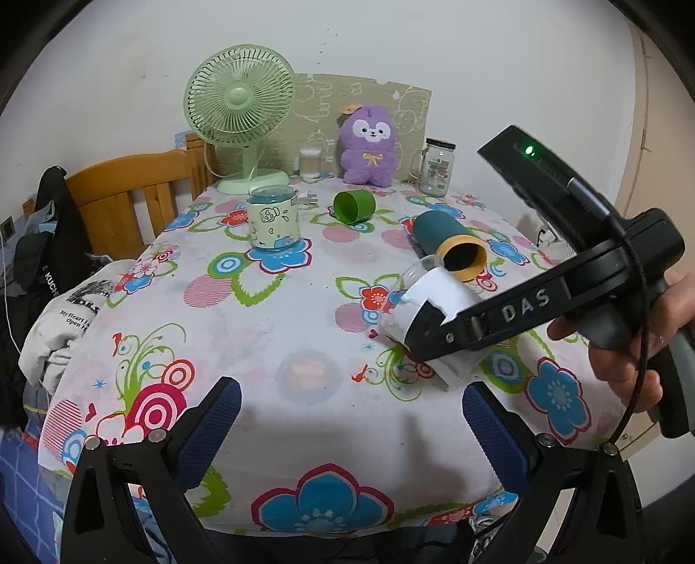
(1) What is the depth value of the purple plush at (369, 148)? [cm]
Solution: 53.7
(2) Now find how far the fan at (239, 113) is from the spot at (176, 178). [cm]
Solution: 32.8
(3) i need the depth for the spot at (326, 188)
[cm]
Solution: 54.5
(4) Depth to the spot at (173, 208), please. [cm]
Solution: 60.6
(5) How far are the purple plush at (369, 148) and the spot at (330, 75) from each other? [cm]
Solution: 23.6
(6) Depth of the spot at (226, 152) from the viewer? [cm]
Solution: 56.5
